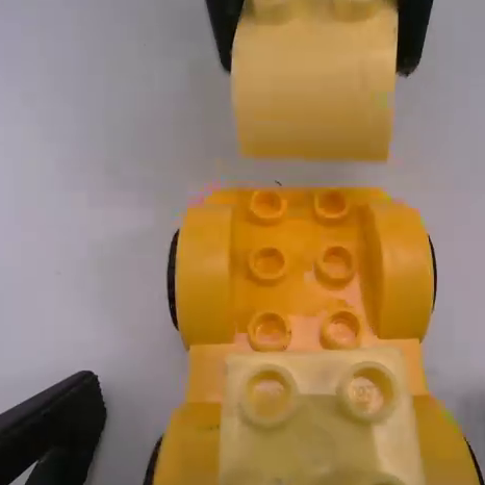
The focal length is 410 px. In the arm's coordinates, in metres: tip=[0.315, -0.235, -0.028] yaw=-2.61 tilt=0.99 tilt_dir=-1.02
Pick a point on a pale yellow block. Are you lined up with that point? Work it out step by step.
Pale yellow block: at (320, 434)
Going straight down, the gripper lands at: (298, 392)
Error right in the image ≈ 0.005 m
Error up in the image ≈ -0.011 m
Image right, in the arm's axes = (cos(yaw), sin(yaw)) = (cos(-2.61), sin(-2.61)) = (-0.862, -0.507)
Image up, in the arm's axes = (-sin(yaw), cos(yaw)) = (0.507, -0.862)
Move = error right * image right + error up * image up = 0.005 * (-0.862, -0.507) + (-0.011) * (0.507, -0.862) = (-0.010, 0.007) m
New position = tip + move = (0.315, -0.235) + (-0.010, 0.007) = (0.305, -0.228) m
Length of the move = sqrt((-0.010)^2 + 0.007^2) = 0.012 m
Lined up (within 0.02 m)? 0.012 < 0.02, so yes
